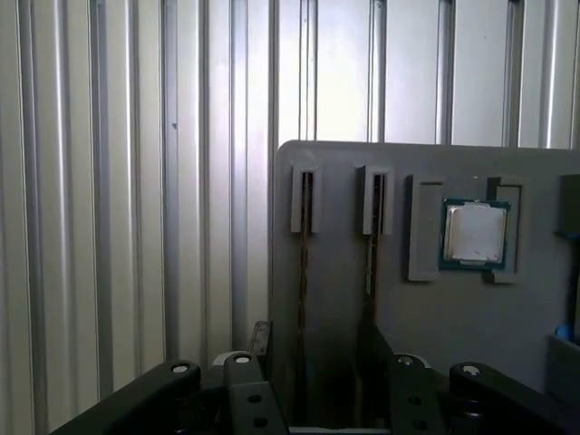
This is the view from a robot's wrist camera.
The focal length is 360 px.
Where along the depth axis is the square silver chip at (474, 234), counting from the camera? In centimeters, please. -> 18.9
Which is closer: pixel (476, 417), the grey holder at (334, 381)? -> pixel (476, 417)
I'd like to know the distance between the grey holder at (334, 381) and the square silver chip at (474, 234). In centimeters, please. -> 11.3
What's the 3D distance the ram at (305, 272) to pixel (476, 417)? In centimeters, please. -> 11.2
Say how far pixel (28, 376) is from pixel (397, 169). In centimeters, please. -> 24.8
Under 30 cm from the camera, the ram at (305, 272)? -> yes
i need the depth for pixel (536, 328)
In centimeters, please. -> 20.5
